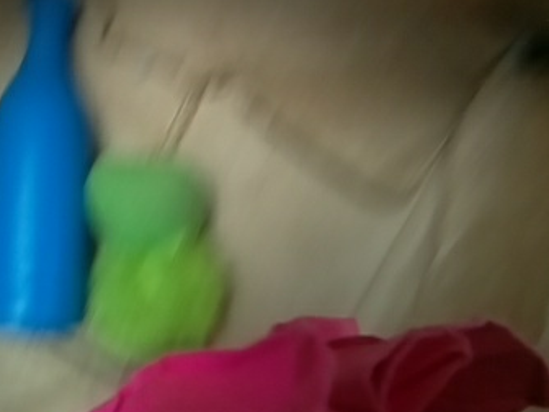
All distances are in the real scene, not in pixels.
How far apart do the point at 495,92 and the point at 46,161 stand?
145 millimetres

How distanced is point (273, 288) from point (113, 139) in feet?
0.260

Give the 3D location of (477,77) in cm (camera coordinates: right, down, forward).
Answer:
(6.7, -4.2, 19.5)

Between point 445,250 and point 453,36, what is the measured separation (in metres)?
0.071

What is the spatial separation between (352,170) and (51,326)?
4.58 inches

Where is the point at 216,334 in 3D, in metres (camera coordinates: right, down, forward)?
(-0.020, 0.046, 0.194)

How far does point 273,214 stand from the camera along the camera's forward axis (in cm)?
20.0

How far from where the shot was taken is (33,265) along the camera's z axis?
156mm

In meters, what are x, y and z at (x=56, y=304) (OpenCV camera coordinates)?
(-0.067, 0.030, 0.158)

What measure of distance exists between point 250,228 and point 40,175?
0.251 feet

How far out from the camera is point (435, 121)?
7.99 inches

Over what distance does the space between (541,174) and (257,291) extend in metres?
0.097

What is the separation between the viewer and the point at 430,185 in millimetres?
204

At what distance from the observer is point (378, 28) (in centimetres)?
20.2

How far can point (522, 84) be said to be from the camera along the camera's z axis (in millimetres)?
183

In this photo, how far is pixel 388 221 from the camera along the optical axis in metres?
0.205

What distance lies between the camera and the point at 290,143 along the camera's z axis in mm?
201

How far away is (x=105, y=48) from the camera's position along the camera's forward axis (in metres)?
0.192
